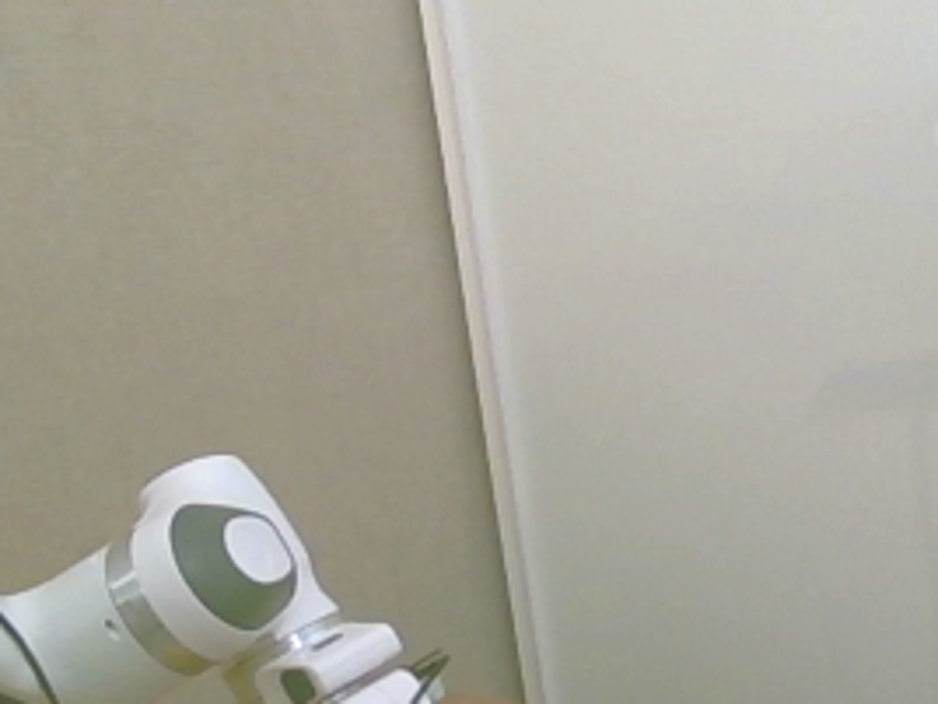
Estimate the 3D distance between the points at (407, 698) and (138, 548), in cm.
18.1
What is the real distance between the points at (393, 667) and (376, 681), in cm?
1.8
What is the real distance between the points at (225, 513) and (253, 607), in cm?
5.9
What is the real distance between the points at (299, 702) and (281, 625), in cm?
5.1
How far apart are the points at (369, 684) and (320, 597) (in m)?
0.087
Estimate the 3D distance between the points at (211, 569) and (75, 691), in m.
0.111
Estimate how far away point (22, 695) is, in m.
0.794
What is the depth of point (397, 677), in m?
0.850
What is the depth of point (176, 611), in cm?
78.2
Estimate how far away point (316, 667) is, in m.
0.835
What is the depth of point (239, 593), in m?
0.794
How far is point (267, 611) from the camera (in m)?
0.815
